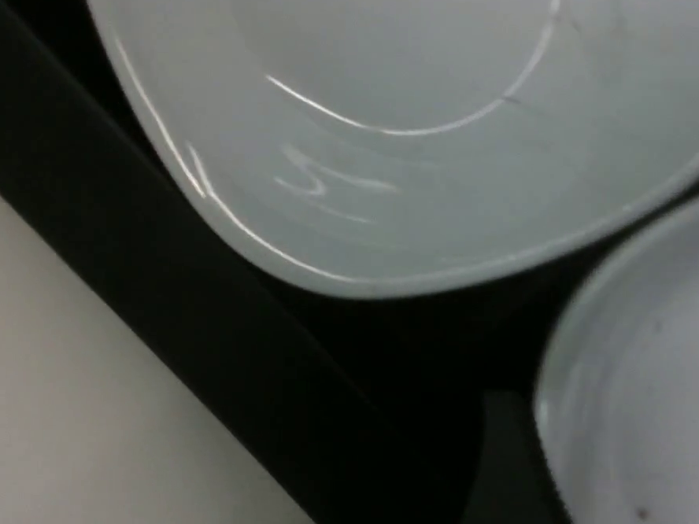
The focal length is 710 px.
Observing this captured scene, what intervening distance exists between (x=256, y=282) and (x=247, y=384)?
0.072 ft

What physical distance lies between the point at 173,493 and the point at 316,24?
11.3cm

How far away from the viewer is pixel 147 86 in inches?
5.35

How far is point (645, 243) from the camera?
165 mm

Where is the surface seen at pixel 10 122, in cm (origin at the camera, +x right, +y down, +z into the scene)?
(-6.6, -2.7, 14.1)

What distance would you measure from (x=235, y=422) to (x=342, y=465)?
0.025m

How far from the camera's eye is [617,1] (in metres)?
0.159

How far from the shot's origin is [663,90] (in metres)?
0.162

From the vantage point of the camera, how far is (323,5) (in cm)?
15.4

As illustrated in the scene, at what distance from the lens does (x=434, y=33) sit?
6.17 inches

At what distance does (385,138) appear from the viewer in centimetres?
16.1

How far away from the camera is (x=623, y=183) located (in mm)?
163

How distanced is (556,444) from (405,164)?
0.242 feet

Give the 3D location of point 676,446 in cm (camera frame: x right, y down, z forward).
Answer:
(8.2, 4.6, 17.8)

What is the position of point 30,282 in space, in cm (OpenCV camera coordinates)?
(-7.1, 0.5, 15.9)

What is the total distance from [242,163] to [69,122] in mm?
34

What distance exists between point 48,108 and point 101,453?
8.0 centimetres

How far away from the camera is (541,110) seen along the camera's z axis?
6.36 inches
